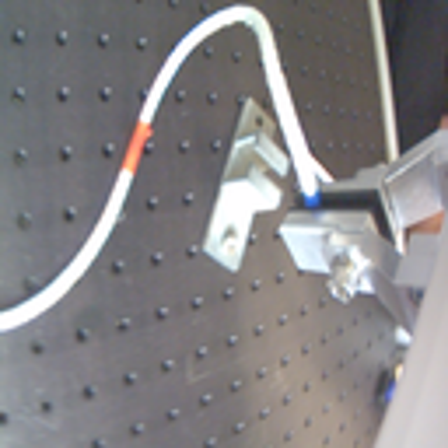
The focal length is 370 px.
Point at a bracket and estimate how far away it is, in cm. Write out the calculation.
Pixel: (246, 176)
Opposite edges: (221, 179), (281, 197)
Apparent span = sqrt((281 - 221)**2 + (197 - 179)**2) = 63 px
Real span ~ 4.0 cm
Distance = focal length * real span / apparent span = 370 * 4.0 / 63 = 23.5 cm
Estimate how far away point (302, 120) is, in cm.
29.6
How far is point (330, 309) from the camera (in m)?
0.312
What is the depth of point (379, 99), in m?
0.378
